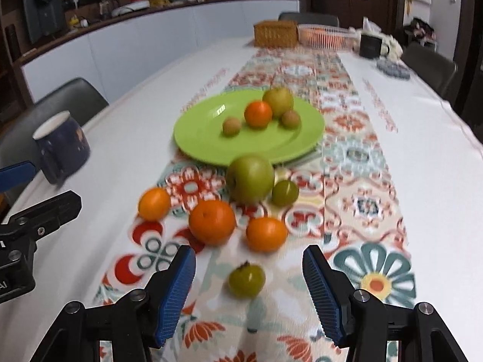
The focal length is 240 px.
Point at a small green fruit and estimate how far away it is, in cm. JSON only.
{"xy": [247, 279], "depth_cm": 16.0}
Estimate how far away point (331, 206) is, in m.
0.234
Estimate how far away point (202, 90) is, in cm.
48.1
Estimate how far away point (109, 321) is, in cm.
6.3
